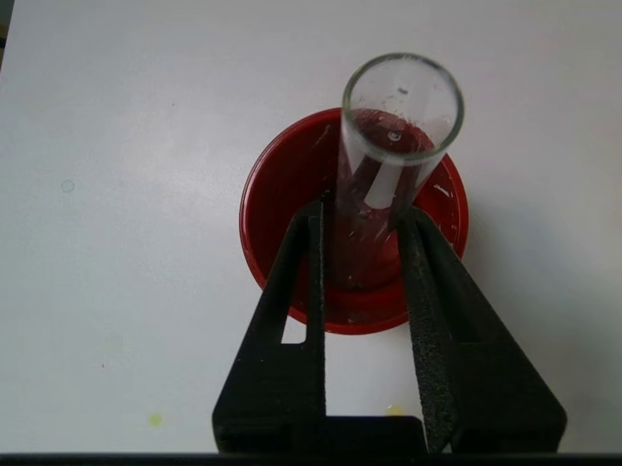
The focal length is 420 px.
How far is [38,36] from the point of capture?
28.2 cm

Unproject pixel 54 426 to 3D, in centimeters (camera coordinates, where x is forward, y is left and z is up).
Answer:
(26.5, 15.9, -12.1)

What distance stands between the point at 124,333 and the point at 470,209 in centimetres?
21.9

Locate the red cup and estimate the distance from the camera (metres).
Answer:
(286, 195), 0.179 metres

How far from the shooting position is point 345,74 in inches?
9.75

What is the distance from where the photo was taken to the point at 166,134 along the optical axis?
26.4 cm

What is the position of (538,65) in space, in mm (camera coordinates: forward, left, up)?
(230, -129, 95)

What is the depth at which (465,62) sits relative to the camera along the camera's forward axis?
9.33 inches

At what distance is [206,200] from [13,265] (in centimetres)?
13.7

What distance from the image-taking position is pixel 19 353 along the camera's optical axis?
0.272 meters

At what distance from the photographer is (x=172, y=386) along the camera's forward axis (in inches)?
9.98

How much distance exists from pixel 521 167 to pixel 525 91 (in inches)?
1.72

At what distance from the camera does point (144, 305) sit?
0.259 m

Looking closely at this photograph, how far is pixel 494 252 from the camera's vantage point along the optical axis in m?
0.228

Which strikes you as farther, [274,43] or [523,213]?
[274,43]

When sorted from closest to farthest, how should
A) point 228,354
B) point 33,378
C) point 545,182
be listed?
point 545,182 → point 228,354 → point 33,378

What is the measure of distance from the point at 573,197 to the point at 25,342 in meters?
0.342

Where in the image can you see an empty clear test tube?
(397,122)

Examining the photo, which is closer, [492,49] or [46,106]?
[492,49]
